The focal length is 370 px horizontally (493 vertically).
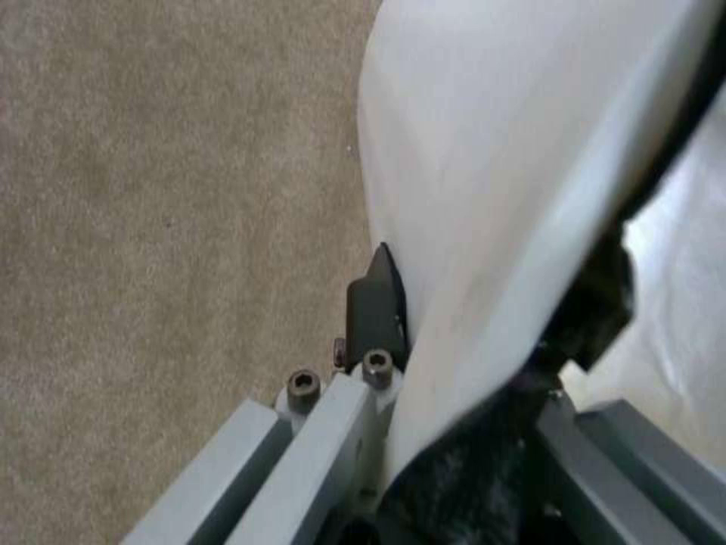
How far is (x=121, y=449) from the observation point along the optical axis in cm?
33.3

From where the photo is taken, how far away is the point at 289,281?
0.444 metres

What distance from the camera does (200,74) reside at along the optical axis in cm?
39.2

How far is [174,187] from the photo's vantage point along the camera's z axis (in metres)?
0.372

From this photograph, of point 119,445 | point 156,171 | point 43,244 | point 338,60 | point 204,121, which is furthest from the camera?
point 338,60

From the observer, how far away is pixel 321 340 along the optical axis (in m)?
0.471

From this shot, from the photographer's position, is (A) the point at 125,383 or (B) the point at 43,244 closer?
(B) the point at 43,244

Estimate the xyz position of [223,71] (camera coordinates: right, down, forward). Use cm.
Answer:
(-15.3, -16.7, 40.7)

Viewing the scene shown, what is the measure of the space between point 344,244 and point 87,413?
304 mm

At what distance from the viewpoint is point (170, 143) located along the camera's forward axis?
371 millimetres

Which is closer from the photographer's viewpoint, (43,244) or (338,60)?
(43,244)

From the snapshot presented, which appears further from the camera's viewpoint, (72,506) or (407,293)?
(72,506)

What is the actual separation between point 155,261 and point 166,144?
89 millimetres

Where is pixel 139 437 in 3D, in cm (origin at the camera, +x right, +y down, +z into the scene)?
(-20.8, 11.6, 34.2)

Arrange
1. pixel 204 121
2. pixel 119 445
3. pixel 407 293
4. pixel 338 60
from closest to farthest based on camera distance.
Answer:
pixel 407 293
pixel 119 445
pixel 204 121
pixel 338 60

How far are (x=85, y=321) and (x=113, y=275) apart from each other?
0.037 meters

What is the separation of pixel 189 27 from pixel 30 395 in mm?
297

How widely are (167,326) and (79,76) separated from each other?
186 millimetres

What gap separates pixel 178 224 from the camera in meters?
0.372

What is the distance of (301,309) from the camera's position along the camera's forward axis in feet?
1.484

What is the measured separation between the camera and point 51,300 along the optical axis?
0.309m

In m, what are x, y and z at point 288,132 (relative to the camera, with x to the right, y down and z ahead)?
(-0.090, -0.128, 0.452)

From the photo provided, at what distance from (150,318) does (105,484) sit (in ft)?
0.377
